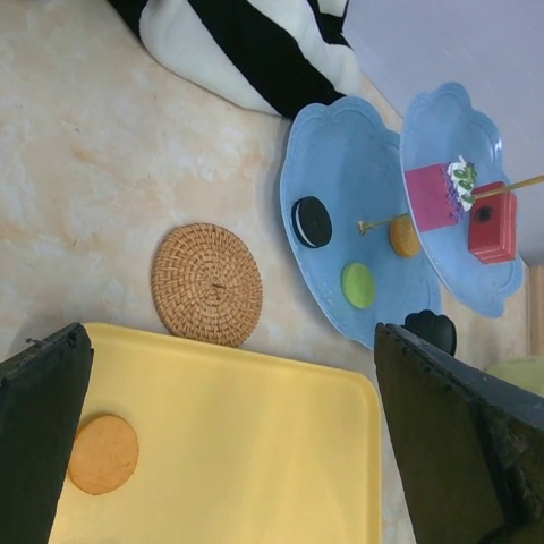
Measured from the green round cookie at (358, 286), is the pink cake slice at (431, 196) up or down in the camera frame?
Up.
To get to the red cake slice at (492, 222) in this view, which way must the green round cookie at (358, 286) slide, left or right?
Right.
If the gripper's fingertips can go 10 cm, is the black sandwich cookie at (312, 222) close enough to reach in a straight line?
No.
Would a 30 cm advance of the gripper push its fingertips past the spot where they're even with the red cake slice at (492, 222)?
Yes.
